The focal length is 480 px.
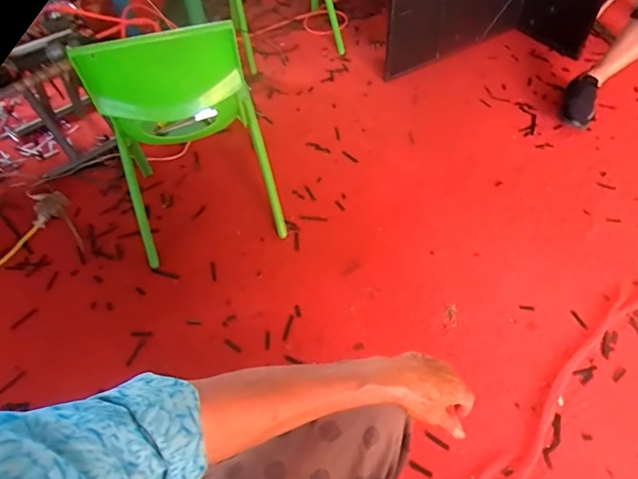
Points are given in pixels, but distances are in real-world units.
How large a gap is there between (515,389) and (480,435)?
0.12 meters

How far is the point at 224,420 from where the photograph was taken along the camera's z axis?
36.8 centimetres

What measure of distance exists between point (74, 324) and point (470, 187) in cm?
106.5

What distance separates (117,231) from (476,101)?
1.18 m

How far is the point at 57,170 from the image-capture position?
1458 millimetres

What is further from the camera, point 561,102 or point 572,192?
point 561,102

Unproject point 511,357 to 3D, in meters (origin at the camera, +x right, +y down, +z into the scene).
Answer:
(0.391, 0.240, 0.970)

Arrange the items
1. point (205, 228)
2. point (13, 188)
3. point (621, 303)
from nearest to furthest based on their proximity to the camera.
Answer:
point (621, 303)
point (205, 228)
point (13, 188)

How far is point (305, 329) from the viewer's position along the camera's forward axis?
1.05 metres

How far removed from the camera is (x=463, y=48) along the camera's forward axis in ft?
5.68

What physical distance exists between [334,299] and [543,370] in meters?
0.45

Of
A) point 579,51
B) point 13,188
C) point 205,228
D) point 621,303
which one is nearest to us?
point 621,303

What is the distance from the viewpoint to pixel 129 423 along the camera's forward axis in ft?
1.04

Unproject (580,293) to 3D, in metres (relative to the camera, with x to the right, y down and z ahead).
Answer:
(0.578, 0.120, 1.058)

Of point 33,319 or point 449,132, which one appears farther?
point 449,132

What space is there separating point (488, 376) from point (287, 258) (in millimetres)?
513

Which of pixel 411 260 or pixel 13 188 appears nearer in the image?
pixel 411 260

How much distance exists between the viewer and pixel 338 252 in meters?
1.17

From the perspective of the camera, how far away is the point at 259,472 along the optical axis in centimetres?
44.3

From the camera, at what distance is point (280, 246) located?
3.887 ft

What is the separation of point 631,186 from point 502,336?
0.62 metres

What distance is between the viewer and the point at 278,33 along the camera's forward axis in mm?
1845

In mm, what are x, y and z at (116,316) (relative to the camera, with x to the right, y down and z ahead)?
(-480, 183, 1134)
